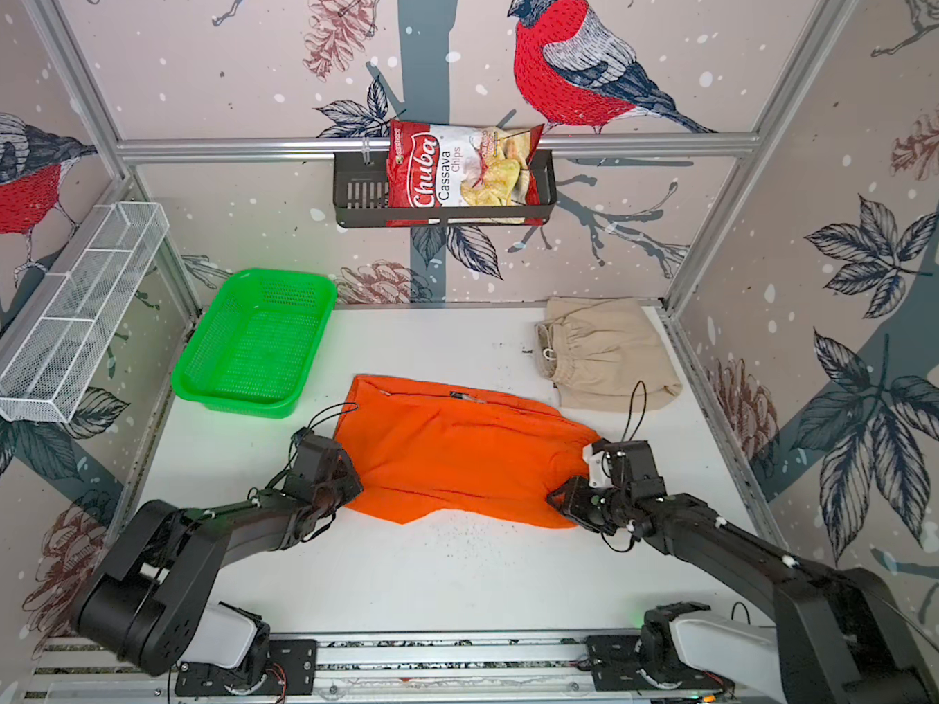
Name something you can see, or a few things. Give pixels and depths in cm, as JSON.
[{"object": "green plastic basket", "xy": [255, 351], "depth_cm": 115.0}]
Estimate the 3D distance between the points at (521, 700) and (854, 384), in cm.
68.5
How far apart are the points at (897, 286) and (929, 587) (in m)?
0.40
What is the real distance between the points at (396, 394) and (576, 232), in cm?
54.6
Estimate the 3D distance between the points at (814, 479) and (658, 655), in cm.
43.4
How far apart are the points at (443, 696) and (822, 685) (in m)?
0.49
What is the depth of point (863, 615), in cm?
45.1
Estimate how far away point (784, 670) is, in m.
0.45
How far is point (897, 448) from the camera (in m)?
0.69
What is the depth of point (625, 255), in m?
1.17
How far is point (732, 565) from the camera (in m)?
0.53
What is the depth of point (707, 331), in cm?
114.2
